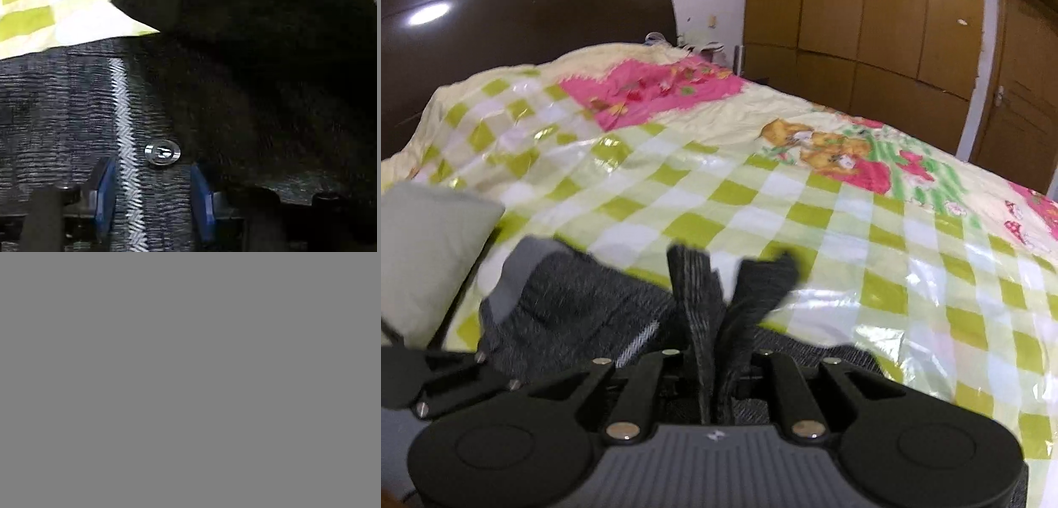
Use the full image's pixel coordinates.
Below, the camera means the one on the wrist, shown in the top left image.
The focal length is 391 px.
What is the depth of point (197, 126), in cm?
17.6
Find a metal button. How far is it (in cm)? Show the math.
Location: (162, 151)
Edge pixels: (144, 156), (180, 150)
Apparent size = √((180 − 144)² + (156 − 150)²) = 36 px
Physical size ≈ 1.6 cm
Distance from the camera = focal length × physical size / apparent size = 391 × 1.6 / 36 = 17.4 cm
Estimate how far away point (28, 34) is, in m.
0.32
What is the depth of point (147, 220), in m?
0.15
